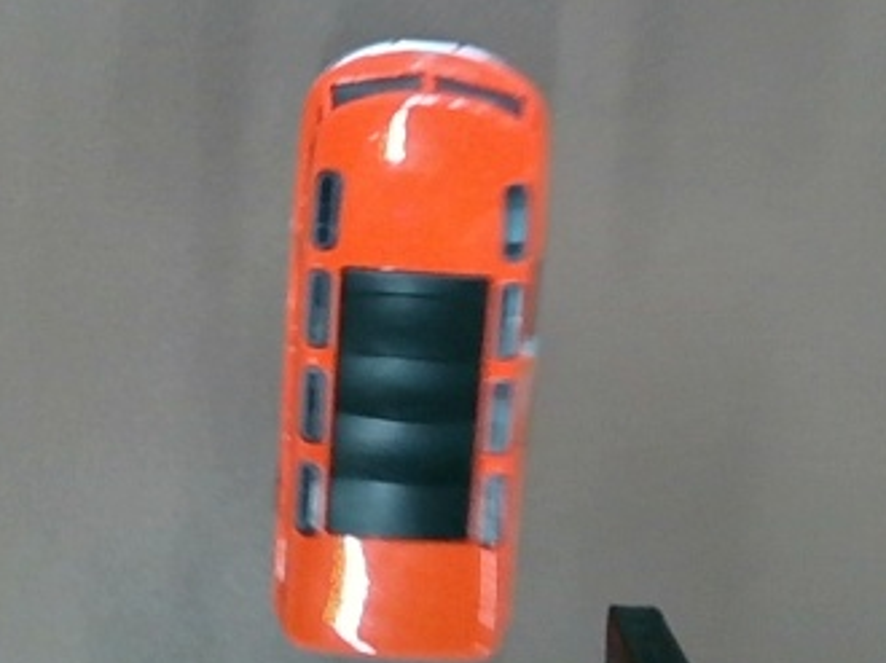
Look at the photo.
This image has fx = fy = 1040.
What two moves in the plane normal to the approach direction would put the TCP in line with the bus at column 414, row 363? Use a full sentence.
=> To aim the arm at the bus at column 414, row 363, jog it 0.018 m to the right and 0.037 m up.
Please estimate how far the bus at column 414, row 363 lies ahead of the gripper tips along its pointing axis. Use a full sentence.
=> The along-axis distance from the fingertips to the bus at column 414, row 363 works out to 0.029 m.
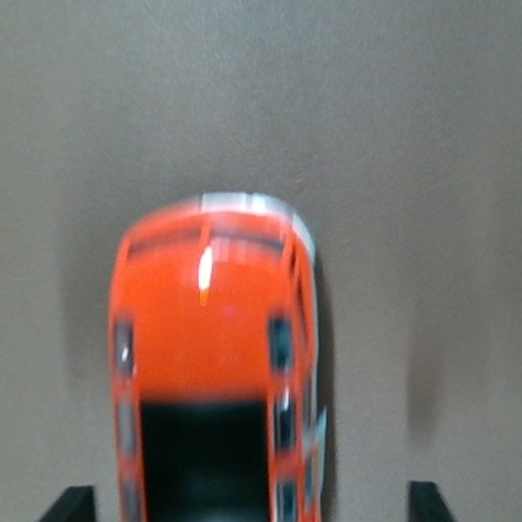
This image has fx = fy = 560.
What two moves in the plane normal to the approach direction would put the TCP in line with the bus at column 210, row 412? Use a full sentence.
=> To aim the arm at the bus at column 210, row 412, jog it 0.009 m to the left and 0.034 m up.
